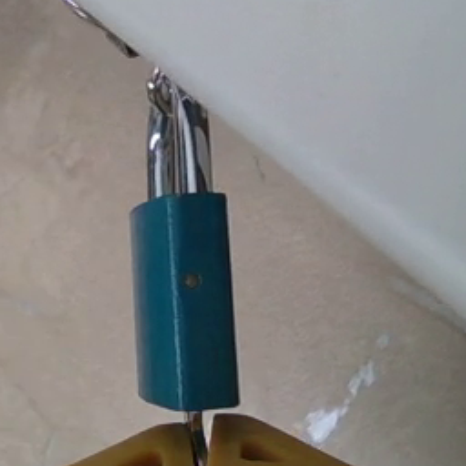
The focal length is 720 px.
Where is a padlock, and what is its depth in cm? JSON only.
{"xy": [182, 297], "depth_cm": 7.9}
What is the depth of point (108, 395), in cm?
17.4
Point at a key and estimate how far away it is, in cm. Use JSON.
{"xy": [197, 432], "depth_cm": 8.8}
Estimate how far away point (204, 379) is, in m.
0.078
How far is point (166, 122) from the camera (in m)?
0.086
